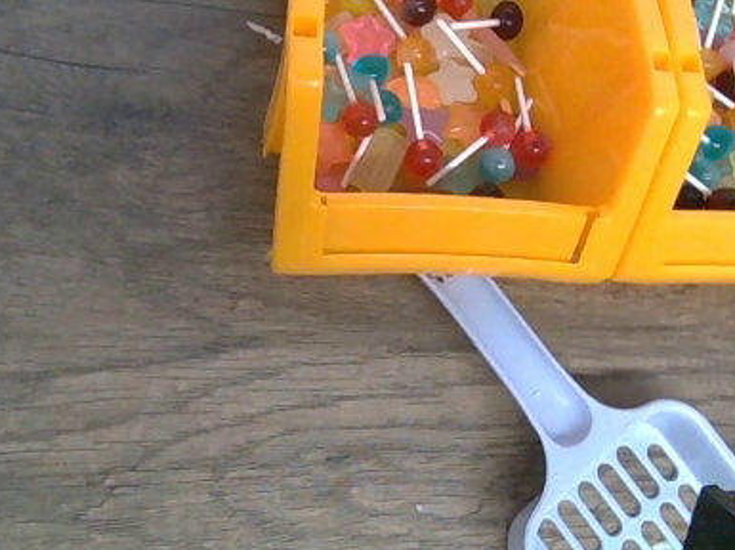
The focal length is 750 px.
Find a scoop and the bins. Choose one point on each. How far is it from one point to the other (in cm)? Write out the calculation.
Scoop: pixel (615, 489), depth ≈ 27.2 cm
Bins: pixel (443, 237), depth ≈ 24.6 cm
Offset across the image ≈ 11.3 cm
Depth offset = 27.2 − 24.6 = 2.6 cm
Straight-line distance = √(offset across the image² + depth offset²) = √(11.3² + 2.6²) = 11.6 cm
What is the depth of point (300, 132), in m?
0.216
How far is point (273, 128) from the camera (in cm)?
25.8
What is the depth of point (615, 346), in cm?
29.0
